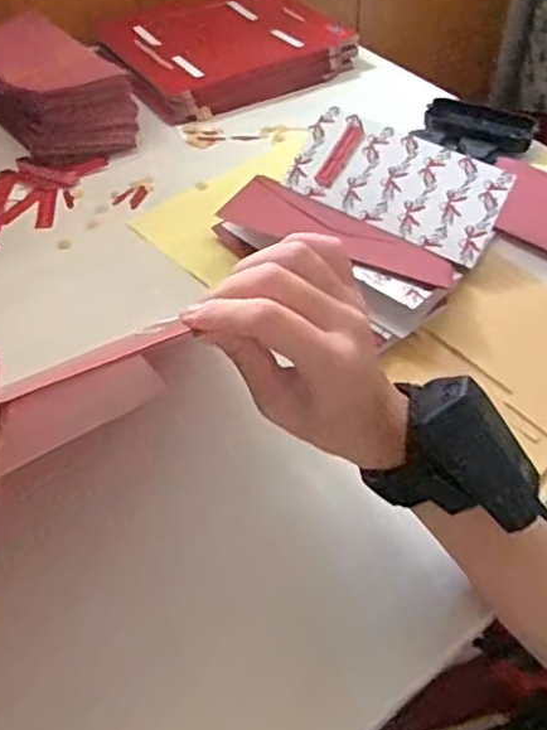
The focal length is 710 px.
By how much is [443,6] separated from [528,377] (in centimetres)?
106.6

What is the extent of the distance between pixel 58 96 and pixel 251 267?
42.3 centimetres

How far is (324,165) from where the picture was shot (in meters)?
0.579

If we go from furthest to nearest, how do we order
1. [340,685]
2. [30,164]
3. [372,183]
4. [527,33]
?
[527,33], [30,164], [372,183], [340,685]

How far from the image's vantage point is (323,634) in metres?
0.403

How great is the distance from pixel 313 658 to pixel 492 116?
22.05 inches

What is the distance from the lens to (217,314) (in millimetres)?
310

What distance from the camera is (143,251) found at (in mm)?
573

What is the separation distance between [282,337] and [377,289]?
20.6 centimetres

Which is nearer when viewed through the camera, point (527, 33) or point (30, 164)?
point (30, 164)

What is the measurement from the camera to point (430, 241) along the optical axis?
1.812 feet

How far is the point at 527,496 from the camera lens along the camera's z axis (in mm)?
338

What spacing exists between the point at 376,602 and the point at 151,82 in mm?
544

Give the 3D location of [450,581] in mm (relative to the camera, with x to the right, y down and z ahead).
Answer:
(92, 106, 394)

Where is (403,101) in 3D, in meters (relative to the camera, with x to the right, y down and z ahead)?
(0.142, -0.287, 0.724)

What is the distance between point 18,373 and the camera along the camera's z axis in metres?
0.508

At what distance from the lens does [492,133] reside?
0.692 meters

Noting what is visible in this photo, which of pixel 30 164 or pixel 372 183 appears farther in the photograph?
pixel 30 164

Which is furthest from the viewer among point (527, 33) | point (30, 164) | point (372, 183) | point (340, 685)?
point (527, 33)

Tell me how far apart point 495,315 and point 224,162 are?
30.5 cm

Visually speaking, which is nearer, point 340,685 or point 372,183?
point 340,685

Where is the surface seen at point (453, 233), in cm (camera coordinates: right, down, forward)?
(14.3, -10.6, 54.8)

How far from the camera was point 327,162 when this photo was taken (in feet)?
1.901
